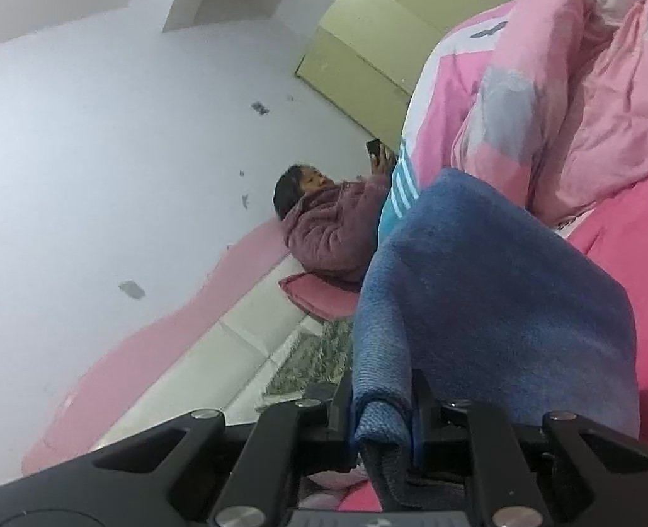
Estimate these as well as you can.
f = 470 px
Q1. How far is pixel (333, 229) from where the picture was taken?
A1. roughly 1.47 meters

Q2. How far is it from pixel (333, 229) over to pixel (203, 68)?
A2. roughly 1.38 meters

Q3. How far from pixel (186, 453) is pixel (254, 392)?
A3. roughly 1.29 meters

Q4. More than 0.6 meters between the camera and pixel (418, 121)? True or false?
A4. true

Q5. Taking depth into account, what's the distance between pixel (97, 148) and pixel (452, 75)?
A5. roughly 1.41 meters

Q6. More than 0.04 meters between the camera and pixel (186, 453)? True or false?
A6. true

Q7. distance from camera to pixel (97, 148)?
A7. roughly 1.69 meters

